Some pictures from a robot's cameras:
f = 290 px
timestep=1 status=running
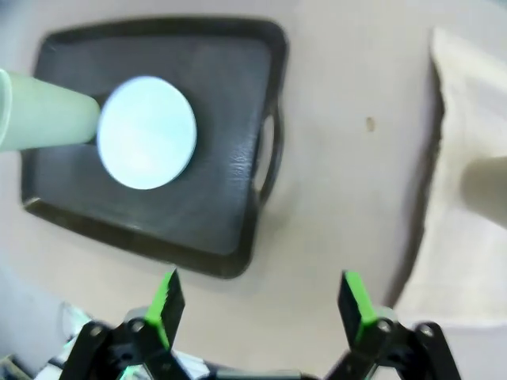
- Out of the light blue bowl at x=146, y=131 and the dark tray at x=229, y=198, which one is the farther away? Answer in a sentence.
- The dark tray is further.
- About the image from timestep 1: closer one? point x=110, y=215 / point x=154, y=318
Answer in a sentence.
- Point x=154, y=318 is closest.
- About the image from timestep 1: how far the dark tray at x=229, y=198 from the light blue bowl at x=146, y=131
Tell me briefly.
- Looks like 11.6 cm.
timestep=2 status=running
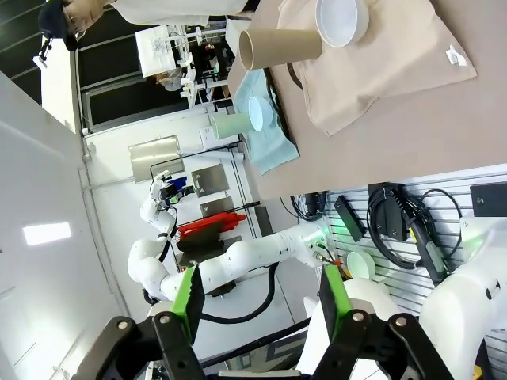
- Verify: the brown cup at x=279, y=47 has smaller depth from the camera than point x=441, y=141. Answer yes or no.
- No
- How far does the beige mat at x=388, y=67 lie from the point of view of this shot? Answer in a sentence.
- It's 38.4 cm away.
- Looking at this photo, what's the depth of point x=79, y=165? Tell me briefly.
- About 350.6 cm.
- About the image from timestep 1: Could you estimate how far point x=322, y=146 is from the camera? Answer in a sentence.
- It's roughly 30.1 cm from the lens.
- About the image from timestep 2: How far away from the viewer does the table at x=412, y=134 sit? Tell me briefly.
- 40.5 cm from the camera.
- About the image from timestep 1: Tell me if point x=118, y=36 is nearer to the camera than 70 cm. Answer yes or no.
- Yes
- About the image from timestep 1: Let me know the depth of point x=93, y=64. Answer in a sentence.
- Its depth is about 33.1 cm.
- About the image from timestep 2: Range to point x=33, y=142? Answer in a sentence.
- I'd estimate 219.3 cm.
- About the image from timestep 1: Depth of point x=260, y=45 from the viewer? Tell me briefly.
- Maybe 29.3 cm.
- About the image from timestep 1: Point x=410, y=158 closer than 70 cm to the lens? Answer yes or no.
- Yes
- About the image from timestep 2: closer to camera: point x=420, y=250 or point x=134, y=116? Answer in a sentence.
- That would be point x=420, y=250.
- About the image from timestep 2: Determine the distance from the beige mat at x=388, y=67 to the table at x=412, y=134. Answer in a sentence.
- They're about 11.3 cm apart.
